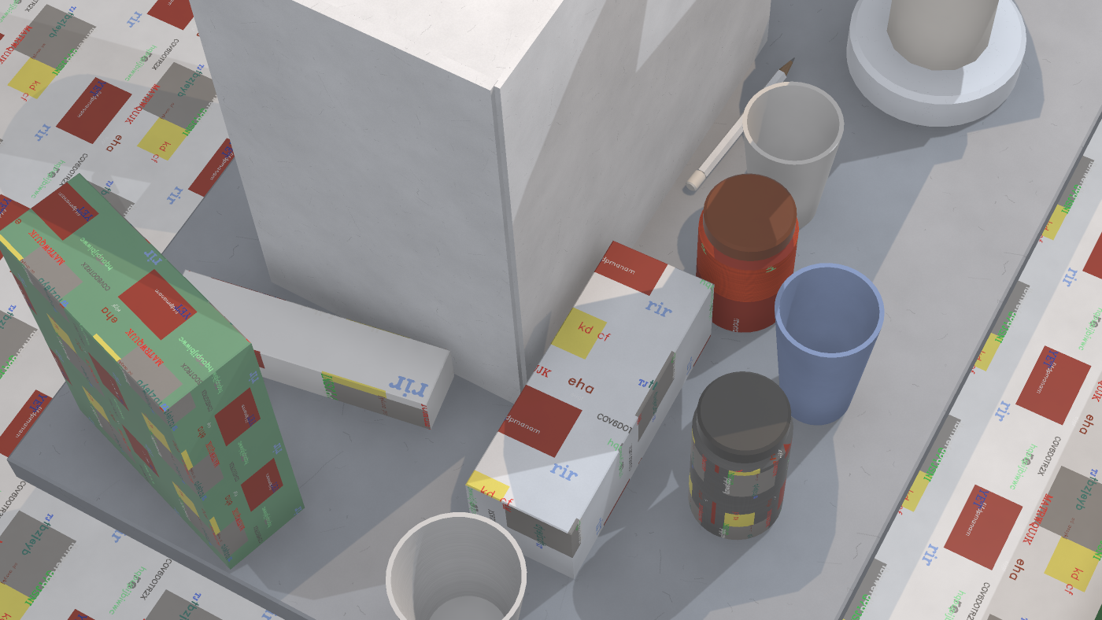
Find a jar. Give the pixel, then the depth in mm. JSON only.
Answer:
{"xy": [739, 455], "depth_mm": 1210}

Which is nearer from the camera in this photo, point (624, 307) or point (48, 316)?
point (48, 316)

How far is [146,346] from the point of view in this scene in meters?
1.148

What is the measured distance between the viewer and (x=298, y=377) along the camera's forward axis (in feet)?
4.475

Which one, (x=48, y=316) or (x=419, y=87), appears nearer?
(x=419, y=87)

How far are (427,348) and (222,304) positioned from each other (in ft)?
0.462

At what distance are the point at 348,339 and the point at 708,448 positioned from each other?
10.54 inches

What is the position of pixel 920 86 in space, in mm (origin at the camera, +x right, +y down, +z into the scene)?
(256, -155, 1443)

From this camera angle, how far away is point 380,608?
1300 mm

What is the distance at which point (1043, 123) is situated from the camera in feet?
4.811

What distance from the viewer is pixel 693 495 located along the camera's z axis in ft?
4.252

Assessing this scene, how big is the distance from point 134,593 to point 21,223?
3.199 feet

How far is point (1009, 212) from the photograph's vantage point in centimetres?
143.0

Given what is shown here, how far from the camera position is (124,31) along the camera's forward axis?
8.065ft

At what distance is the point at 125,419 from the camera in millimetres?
1250

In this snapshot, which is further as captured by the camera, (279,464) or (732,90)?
(732,90)

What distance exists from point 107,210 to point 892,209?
0.546 meters

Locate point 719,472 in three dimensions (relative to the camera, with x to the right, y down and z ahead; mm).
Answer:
(99, 96, 1233)
